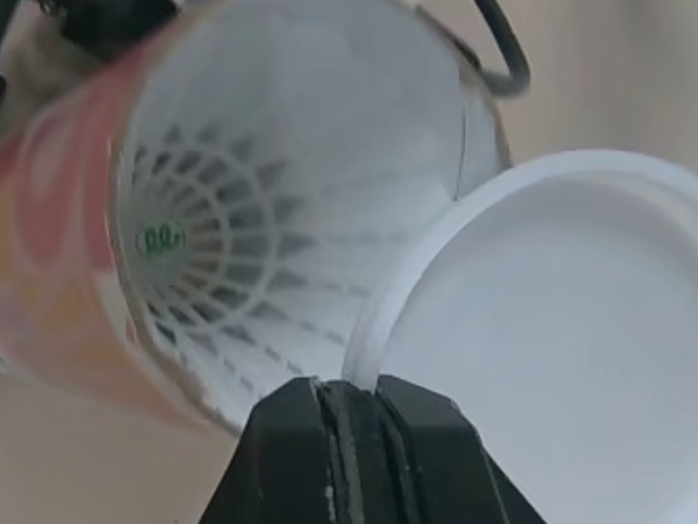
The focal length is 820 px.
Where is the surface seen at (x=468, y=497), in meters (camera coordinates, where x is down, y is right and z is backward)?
(0.020, 0.010, -0.068)

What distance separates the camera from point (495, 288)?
0.121 metres

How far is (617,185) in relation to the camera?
0.383 feet

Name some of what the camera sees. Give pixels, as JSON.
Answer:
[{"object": "shuttlecock", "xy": [235, 235]}]

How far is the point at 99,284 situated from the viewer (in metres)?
0.114

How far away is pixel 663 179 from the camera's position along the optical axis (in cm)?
11.7

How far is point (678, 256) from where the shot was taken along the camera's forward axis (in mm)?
123

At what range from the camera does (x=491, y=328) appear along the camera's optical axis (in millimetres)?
122

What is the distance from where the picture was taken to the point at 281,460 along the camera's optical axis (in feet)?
0.231

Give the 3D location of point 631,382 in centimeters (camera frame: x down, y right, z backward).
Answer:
(1.9, 4.3, -12.8)

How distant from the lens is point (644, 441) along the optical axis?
5.08 inches

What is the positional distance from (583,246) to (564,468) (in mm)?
34
